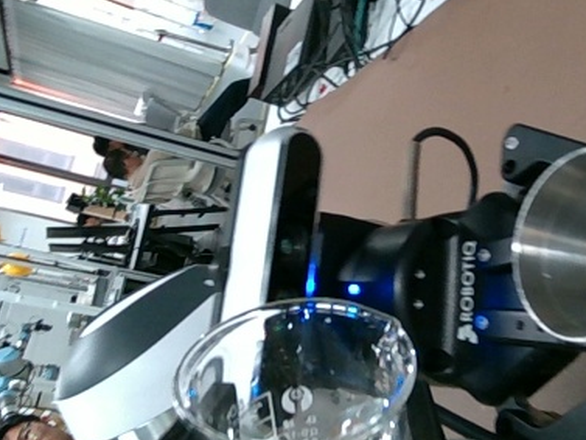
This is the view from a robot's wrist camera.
Input: Which sits in front relative to the camera, pixel [232, 408] or pixel [213, 148]? Use a full sentence.
Output: Between pixel [213, 148] and pixel [232, 408], the nearer to the camera turns out to be pixel [232, 408].
Input: Guess how far pixel [509, 140] is from the lens. Use metres. Use a full sentence.
Output: The depth of pixel [509, 140] is 0.242 metres.
Input: What distance is pixel [462, 229] from the camera at? Use metres. Use a full sentence.
Output: Pixel [462, 229] sits 0.257 metres from the camera.
Input: Could you check which is nearer to the camera, pixel [449, 50] or pixel [338, 131]? Use a full sentence.
Output: Looking at pixel [449, 50] and pixel [338, 131], what sits nearer the lens is pixel [449, 50].
Input: How far is pixel [275, 170] from where the picture was taken? Use metres. Use a full sentence.
Output: Pixel [275, 170] sits 0.256 metres from the camera.
Input: Next, the distance between pixel [509, 140] and pixel [232, 408]. Use metres. Use a full sentence.
Output: The distance separating pixel [509, 140] and pixel [232, 408] is roughly 0.157 metres.
